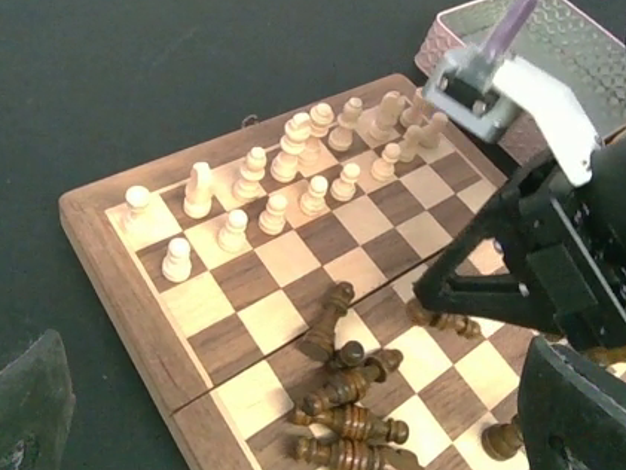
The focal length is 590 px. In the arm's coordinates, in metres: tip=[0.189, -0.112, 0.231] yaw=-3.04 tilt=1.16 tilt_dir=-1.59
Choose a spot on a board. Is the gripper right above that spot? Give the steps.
Board: pixel (210, 338)
Spot straight below the gripper: below the image
Offset right in the image ≈ 0.005 m
Offset up in the image ≈ 0.094 m
Image right, in the arm's axes = (cos(yaw), sin(yaw)) = (cos(-3.04), sin(-3.04)) = (-0.995, -0.101)
Image up, in the arm's axes = (-sin(yaw), cos(yaw)) = (0.101, -0.995)
Move = offset right · image right + offset up · image up = 0.005 · (-0.995, -0.101) + 0.094 · (0.101, -0.995) = (0.005, -0.094) m
New position = tip + move = (0.189, -0.112) + (0.005, -0.094) = (0.194, -0.206) m
Length of the move = √(0.005² + (-0.094)²) = 0.094 m
Lined up (within 0.02 m)? 0.094 ≥ 0.02, so no
